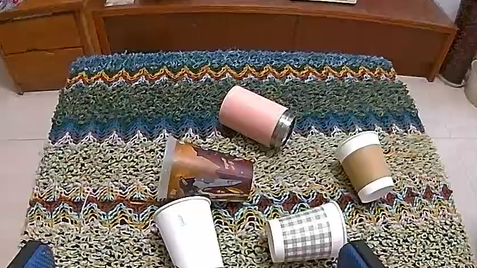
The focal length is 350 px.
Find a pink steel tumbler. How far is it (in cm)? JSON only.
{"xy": [255, 116], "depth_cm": 49.6}
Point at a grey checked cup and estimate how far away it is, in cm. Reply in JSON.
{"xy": [307, 233], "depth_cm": 37.4}
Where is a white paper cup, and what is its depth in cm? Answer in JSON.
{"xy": [190, 238], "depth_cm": 38.0}
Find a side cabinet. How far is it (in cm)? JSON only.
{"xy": [43, 32], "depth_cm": 131.8}
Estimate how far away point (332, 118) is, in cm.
56.1
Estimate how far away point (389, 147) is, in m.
0.516
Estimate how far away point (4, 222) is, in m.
1.172
